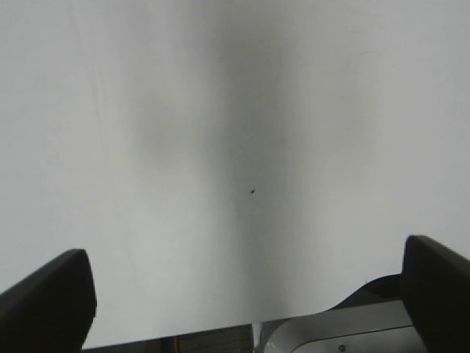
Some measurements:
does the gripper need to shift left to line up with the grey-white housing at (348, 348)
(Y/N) N
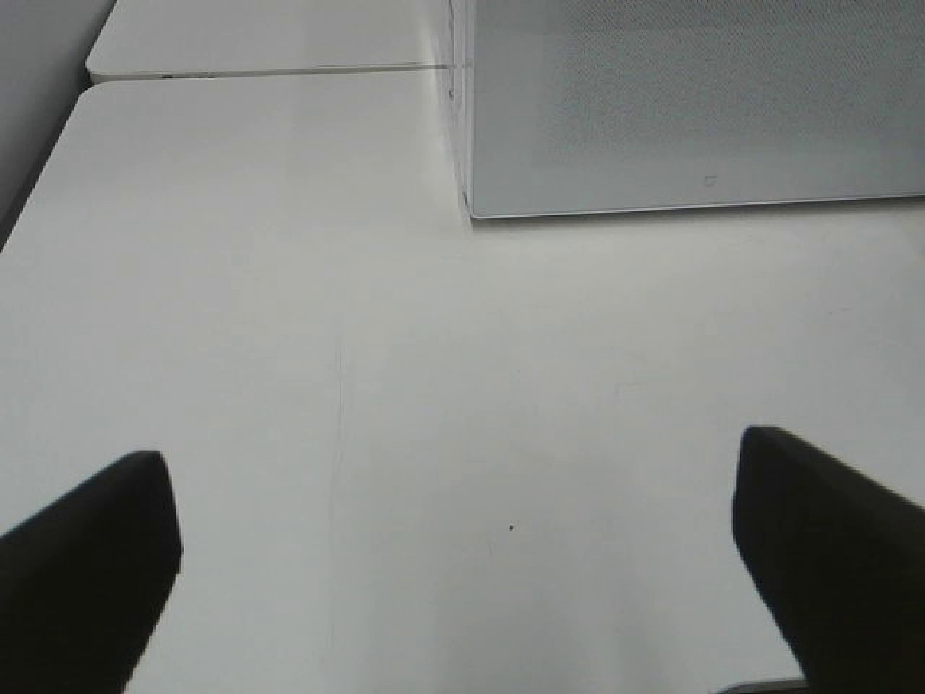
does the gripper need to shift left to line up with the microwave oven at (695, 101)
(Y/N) N
